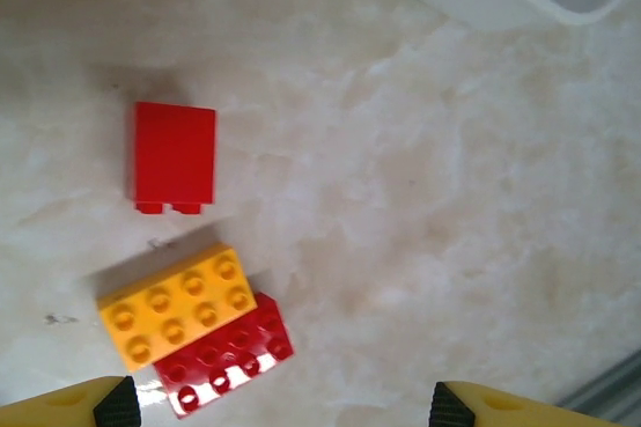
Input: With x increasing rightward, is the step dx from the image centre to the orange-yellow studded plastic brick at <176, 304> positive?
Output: no
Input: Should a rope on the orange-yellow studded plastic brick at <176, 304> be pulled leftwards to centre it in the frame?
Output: no
